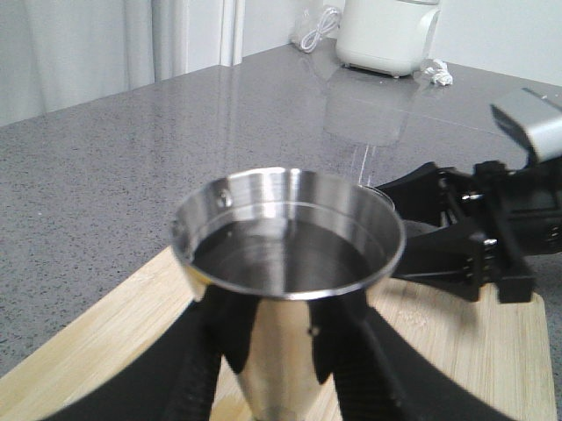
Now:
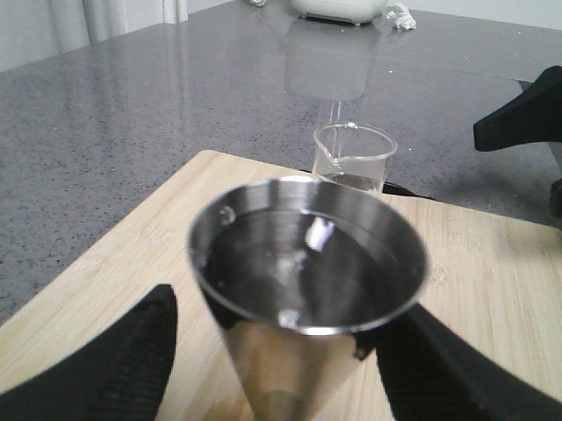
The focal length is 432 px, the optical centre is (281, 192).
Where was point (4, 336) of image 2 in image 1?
[79, 325]
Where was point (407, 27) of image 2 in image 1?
[443, 83]
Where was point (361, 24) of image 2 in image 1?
[400, 77]
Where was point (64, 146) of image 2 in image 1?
[128, 175]
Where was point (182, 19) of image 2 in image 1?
[236, 62]
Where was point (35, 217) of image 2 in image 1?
[103, 234]
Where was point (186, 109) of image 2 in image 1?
[230, 149]
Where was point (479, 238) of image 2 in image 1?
hidden
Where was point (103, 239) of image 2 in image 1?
[155, 258]
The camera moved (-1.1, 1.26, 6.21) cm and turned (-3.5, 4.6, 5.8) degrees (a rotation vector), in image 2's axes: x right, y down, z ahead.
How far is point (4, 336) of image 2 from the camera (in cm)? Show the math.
Match in image 1: (79, 325)
Lens distortion: small
Corrected for the turn = (79, 325) rotated by (3.5, -4.6, -5.8) degrees = (53, 323)
Shift in x = 53 - 4 = 49 px
Pixels from centre = 53 - 281 = -228 px
Depth = (focal length * move right - pixels from centre * move ahead) / shift = (432 * (-1.1) - (-228) * 6.21) / 49 = (-475.2 - (-1415.88)) / 49 = 940.68 / 49 = 19.2 cm
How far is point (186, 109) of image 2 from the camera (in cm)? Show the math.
Match in image 1: (230, 149)
Lens distortion: small
Corrected for the turn = (230, 149) rotated by (3.5, -4.6, -5.8) degrees = (188, 129)
Shift in y = 129 - 109 = 20 px
Pixels from centre = 129 - 192 = -63 px
Depth = (focal length * move down - pixels from centre * move ahead) / shift = (432 * 1.26 - (-63) * 6.21) / 20 = (544.32 - (-391.23)) / 20 = 935.55 / 20 = 46.8 cm
